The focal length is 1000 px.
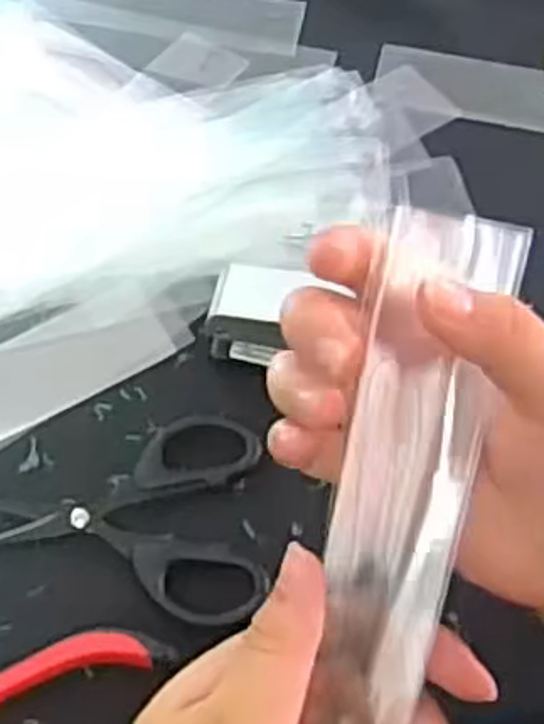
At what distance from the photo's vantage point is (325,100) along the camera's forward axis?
1.595 feet

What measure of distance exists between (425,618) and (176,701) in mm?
79

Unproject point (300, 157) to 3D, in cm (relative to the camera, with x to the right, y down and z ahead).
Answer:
(1.3, -9.6, 46.8)

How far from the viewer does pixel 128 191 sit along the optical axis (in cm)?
46.2

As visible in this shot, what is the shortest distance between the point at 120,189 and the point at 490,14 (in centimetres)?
22.1

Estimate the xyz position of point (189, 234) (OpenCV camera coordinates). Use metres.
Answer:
(-0.038, -0.058, 0.451)

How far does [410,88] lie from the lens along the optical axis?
0.486m

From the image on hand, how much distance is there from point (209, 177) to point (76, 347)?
0.105 m

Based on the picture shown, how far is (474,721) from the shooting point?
0.522 meters

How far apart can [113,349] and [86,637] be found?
121mm

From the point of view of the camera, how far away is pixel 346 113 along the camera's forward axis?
48.1 cm

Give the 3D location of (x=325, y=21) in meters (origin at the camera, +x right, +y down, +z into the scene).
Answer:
(0.029, -0.184, 0.532)

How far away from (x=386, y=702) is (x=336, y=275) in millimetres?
133

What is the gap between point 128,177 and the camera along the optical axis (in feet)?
1.531

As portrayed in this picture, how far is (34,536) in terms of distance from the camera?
1.275ft

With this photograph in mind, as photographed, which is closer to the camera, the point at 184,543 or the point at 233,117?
the point at 184,543

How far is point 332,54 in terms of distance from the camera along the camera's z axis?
515 millimetres

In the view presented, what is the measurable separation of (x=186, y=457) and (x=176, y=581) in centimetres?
4.9

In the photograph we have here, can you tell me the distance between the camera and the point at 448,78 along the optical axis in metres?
0.496
